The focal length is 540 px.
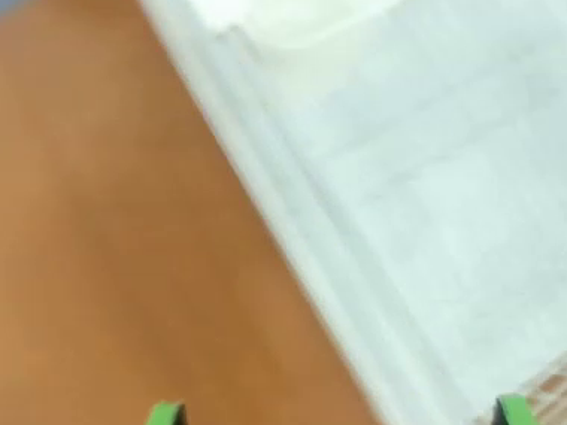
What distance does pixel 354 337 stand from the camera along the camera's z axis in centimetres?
33.2

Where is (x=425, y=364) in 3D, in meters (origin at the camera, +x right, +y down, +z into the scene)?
(0.092, 0.098, 0.333)

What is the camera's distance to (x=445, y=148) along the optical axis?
1.179 feet

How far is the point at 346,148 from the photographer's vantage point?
13.94 inches

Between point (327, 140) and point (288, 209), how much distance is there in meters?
0.05

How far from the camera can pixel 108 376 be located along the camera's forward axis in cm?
32.2

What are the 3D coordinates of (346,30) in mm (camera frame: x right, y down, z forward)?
(43, -129, 367)

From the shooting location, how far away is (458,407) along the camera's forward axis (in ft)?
1.08

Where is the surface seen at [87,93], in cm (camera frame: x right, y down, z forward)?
(-13.7, -8.4, 35.6)

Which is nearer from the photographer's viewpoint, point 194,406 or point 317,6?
point 194,406

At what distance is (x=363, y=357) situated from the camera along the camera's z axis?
0.33m

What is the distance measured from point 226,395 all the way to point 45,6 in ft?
1.03

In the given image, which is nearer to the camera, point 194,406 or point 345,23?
point 194,406

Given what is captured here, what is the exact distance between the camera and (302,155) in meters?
0.35

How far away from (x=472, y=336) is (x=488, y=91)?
0.18m

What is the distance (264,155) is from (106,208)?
10.8cm

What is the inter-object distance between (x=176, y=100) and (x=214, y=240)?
0.325 feet

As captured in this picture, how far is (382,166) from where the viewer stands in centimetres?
35.4

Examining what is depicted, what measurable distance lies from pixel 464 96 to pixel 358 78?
7.8 centimetres

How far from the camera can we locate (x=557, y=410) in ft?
1.10
